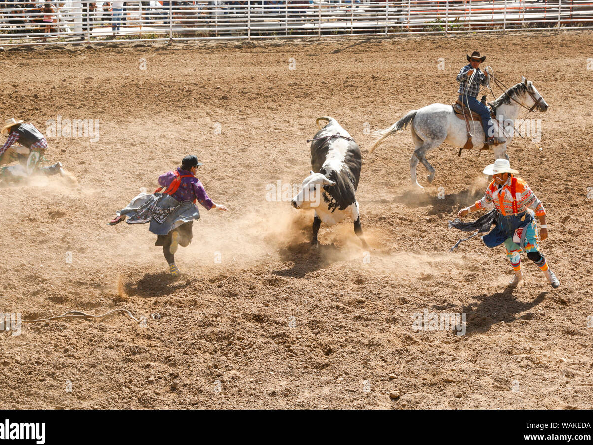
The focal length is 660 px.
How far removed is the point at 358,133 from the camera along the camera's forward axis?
510 inches

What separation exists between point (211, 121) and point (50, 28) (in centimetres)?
889

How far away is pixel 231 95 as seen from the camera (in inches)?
589

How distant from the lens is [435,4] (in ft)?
73.3

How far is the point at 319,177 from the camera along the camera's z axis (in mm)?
7993

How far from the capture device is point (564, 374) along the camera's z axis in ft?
19.6

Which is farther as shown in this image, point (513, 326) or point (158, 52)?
point (158, 52)

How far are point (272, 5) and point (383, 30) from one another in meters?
3.78

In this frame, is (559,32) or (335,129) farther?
(559,32)

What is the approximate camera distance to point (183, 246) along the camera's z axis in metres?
8.03

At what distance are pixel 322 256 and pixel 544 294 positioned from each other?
271cm

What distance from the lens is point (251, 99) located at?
48.4 feet

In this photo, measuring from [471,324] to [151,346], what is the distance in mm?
3287

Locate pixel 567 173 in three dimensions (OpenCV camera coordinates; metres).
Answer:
(4.52, -0.82, 11.06)

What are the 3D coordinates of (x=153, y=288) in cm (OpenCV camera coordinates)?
(-168, 77, 779)

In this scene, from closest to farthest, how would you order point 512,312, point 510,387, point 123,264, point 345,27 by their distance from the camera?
point 510,387, point 512,312, point 123,264, point 345,27

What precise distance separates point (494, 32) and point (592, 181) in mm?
11947

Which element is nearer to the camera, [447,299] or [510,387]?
[510,387]

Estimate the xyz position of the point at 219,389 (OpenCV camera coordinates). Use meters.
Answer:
(-0.69, 1.48, 5.90)

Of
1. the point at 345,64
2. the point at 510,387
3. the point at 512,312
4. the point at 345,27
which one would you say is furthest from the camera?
the point at 345,27

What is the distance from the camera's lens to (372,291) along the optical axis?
299 inches

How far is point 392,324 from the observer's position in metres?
6.93

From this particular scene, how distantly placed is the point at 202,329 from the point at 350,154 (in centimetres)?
342
